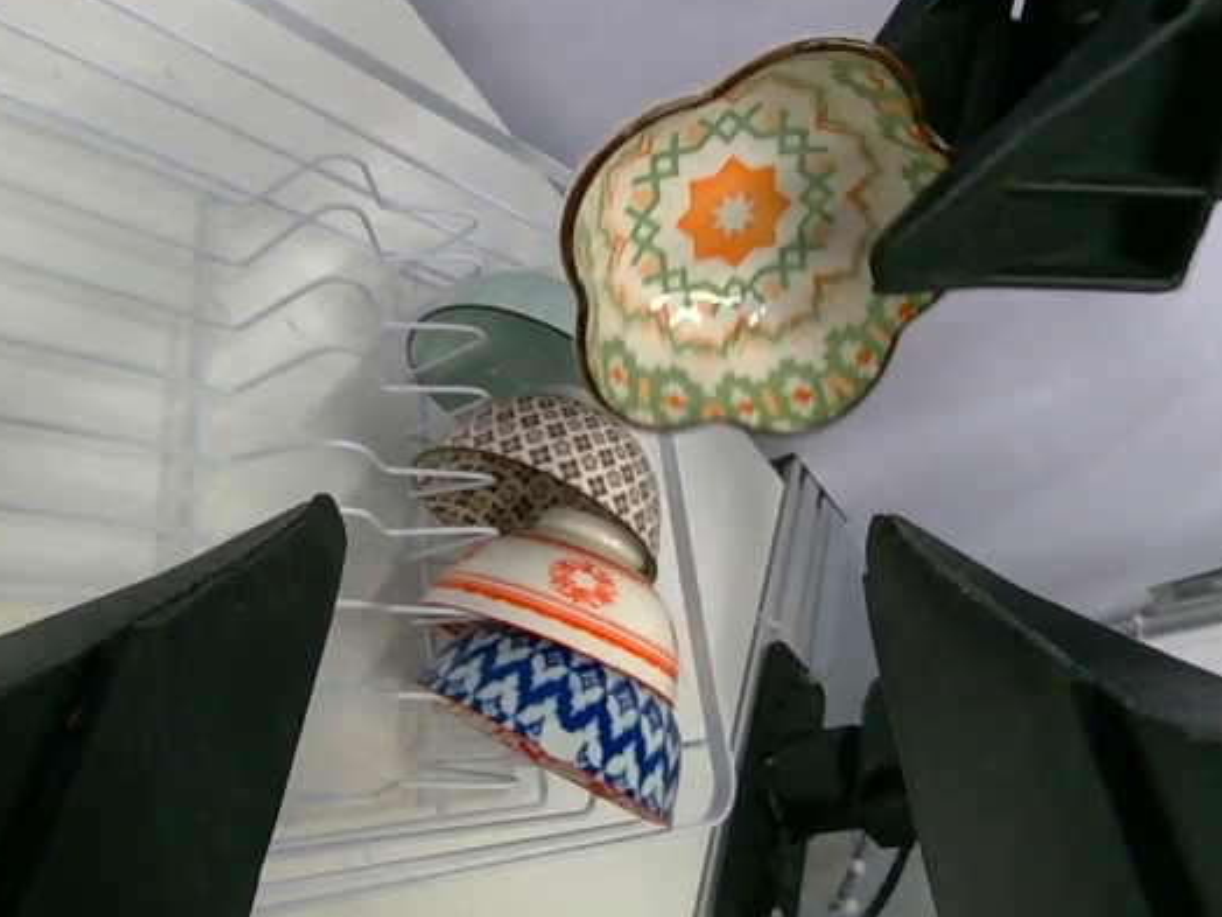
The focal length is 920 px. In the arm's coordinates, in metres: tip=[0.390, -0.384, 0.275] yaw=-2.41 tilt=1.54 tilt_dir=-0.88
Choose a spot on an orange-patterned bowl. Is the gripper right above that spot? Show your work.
Orange-patterned bowl: at (726, 218)
Spot straight below the gripper: (22, 787)
Error right in the image ≈ 0.028 m
Error up in the image ≈ 0.094 m
Image right, in the arm's axes = (cos(yaw), sin(yaw)) = (cos(-2.41), sin(-2.41)) = (-0.744, -0.668)
Image up, in the arm's axes = (-sin(yaw), cos(yaw)) = (0.668, -0.744)
Move = error right · image right + error up · image up = 0.028 · (-0.744, -0.668) + 0.094 · (0.668, -0.744) = (0.042, -0.089) m
Target = tip + move = (0.390, -0.384) + (0.042, -0.089) = (0.432, -0.473) m
Distance to move = √(0.042² + (-0.089)²) = 0.098 m
Lined up (within 0.02 m)? 0.098 ≥ 0.02, so no
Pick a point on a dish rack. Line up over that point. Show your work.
Dish rack: at (183, 215)
Spot straight below the gripper: (22, 787)
Error right in the image ≈ -0.029 m (measured parallel to the ground, though from here the point appears right of the landing spot)
Error up in the image ≈ 0.238 m
Image right, in the arm's axes = (cos(yaw), sin(yaw)) = (cos(-2.41), sin(-2.41)) = (-0.744, -0.668)
Image up, in the arm's axes = (-sin(yaw), cos(yaw)) = (0.668, -0.744)
Move = error right · image right + error up · image up = -0.029 · (-0.744, -0.668) + 0.238 · (0.668, -0.744) = (0.181, -0.158) m
Target = tip + move = (0.390, -0.384) + (0.181, -0.158) = (0.571, -0.542) m
Distance to move = √(0.181² + (-0.158)²) = 0.240 m
Lined up already (within 0.02 m)? 0.240 ≥ 0.02, so no
